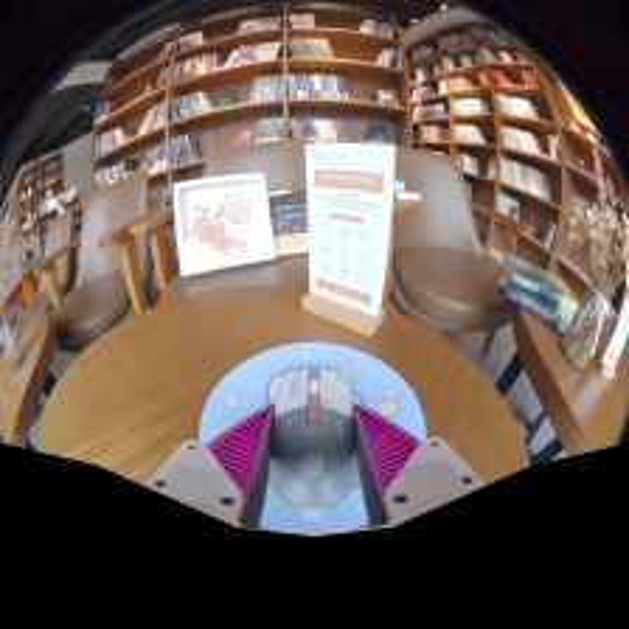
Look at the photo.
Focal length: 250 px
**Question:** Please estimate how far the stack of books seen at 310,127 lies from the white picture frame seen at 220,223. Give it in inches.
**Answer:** 47.0 inches

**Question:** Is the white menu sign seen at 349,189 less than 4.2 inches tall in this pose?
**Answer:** no

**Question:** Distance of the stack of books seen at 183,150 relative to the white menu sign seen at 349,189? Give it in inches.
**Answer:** 69.5 inches

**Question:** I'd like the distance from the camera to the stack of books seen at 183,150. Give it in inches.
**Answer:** 50.0 inches

